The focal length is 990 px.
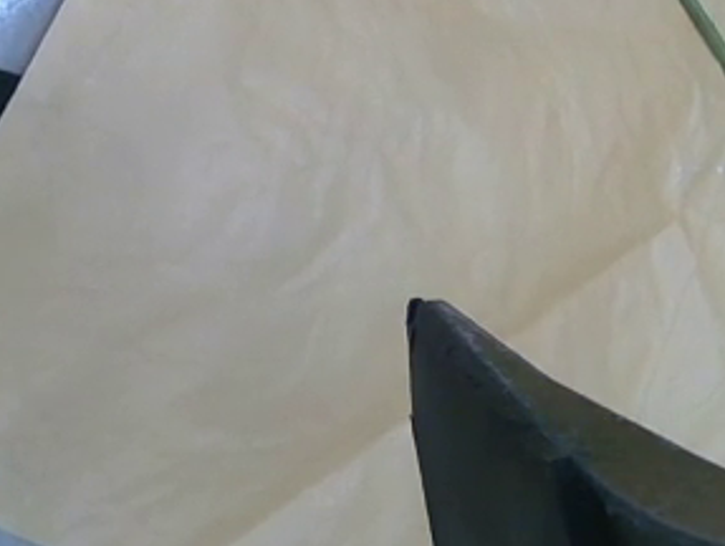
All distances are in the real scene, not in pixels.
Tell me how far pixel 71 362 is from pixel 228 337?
0.053m

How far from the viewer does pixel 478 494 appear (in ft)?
0.376

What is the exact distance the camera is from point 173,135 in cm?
31.5

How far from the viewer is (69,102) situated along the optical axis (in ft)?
0.972

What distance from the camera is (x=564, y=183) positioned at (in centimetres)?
39.2

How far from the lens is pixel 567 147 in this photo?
0.391m

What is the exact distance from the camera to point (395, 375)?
14.24 inches

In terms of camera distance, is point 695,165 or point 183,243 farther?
point 695,165

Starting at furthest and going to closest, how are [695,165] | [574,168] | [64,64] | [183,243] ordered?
1. [695,165]
2. [574,168]
3. [183,243]
4. [64,64]

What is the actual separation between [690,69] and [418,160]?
138mm

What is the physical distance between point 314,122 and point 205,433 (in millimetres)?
111

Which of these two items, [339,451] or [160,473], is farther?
[339,451]

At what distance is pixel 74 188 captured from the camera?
0.300 m

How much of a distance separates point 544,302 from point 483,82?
0.087m

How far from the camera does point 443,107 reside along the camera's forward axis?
14.32 inches

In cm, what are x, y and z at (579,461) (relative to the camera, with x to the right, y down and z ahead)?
(1.9, 1.6, 9.1)

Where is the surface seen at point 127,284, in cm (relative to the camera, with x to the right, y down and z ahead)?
(-7.5, 0.4, 31.2)

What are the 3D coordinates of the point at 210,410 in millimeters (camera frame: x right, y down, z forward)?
(-51, 45, 329)

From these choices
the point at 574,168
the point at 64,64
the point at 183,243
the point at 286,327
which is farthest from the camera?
the point at 574,168

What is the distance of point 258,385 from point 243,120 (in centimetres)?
8.9

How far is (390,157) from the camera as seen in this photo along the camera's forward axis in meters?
0.354

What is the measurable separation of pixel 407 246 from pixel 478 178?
0.039 m
